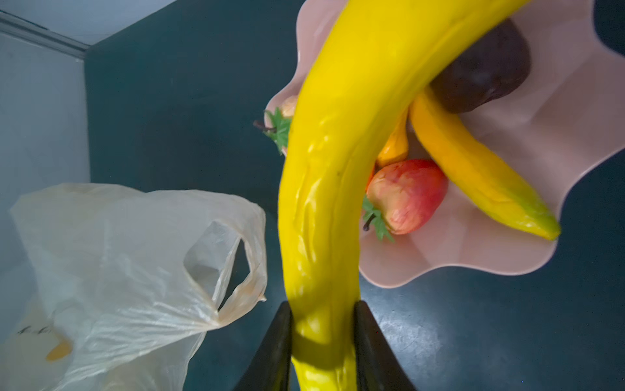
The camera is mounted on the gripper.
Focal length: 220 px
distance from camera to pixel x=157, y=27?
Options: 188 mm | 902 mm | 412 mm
412 mm
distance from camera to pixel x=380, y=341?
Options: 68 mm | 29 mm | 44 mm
68 mm
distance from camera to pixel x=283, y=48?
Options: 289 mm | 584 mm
289 mm
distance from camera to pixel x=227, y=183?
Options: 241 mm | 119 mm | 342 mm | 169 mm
342 mm
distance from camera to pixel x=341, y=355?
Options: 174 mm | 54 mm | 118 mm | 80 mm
80 mm
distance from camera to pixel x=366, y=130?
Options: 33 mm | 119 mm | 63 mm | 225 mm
63 mm
